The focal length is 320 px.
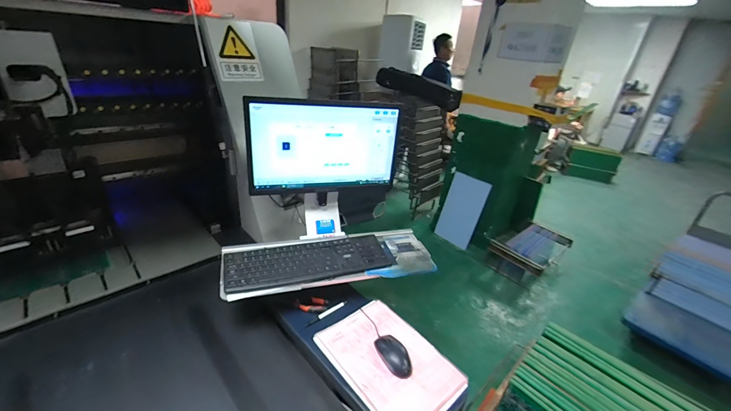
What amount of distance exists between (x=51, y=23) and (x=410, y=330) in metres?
1.992

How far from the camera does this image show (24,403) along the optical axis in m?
0.631

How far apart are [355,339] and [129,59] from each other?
5.919 feet

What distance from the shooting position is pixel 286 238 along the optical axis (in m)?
1.175

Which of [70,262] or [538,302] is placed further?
[538,302]

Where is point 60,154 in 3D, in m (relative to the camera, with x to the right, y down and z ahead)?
(-0.881, -0.149, 0.915)

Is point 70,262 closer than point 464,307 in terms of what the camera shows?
Yes

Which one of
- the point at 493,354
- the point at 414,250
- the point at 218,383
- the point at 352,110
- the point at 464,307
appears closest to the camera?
the point at 218,383

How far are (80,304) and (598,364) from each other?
1324 mm

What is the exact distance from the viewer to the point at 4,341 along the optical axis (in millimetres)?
712

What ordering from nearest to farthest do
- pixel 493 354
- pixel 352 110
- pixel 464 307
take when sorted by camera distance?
pixel 352 110, pixel 493 354, pixel 464 307

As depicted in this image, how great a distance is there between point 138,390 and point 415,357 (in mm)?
623

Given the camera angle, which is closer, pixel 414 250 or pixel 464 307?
pixel 414 250

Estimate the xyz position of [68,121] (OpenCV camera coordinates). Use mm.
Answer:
(-940, -266, 1005)

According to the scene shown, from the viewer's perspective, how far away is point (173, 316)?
2.774 feet

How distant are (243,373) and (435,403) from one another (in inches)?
17.48

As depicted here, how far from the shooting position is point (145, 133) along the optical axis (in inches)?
46.43

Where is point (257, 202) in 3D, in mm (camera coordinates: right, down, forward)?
(-383, -9, 1125)

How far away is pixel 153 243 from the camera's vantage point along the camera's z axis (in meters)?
1.080

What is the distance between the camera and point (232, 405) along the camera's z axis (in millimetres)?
684

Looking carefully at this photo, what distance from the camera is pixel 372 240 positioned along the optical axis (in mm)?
1002

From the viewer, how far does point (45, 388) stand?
2.173 ft

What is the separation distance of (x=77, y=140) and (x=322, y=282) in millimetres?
939
